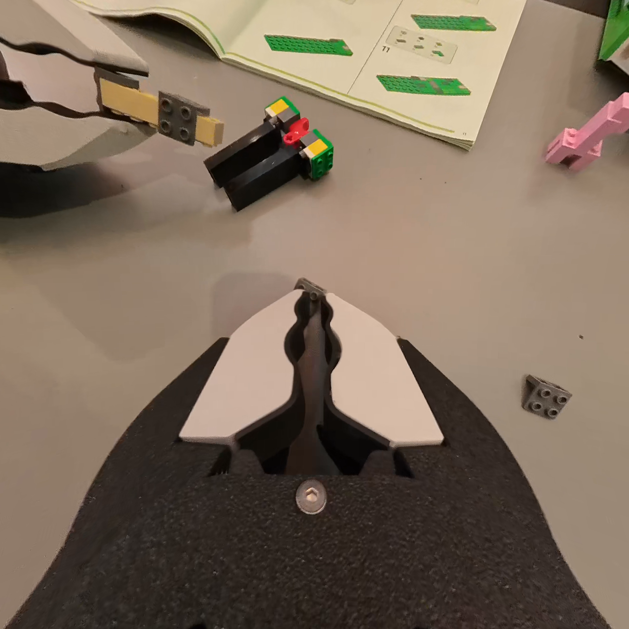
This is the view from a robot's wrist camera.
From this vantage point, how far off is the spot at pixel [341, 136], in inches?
Relative to the camera, the spot at pixel [341, 136] sits at a depth of 7.3 in.
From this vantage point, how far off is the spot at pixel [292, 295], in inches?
Relative to the camera, the spot at pixel [292, 295] sits at a depth of 4.7 in.
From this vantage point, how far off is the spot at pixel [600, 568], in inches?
Relative to the camera, the spot at pixel [600, 568] sits at a depth of 4.7 in.
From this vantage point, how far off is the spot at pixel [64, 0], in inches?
Relative to the camera, the spot at pixel [64, 0] sits at a depth of 4.0 in.
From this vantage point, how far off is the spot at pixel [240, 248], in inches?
Relative to the camera, the spot at pixel [240, 248] sits at a depth of 6.3 in.
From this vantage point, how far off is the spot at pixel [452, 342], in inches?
Relative to the camera, the spot at pixel [452, 342] sits at a depth of 5.8 in.
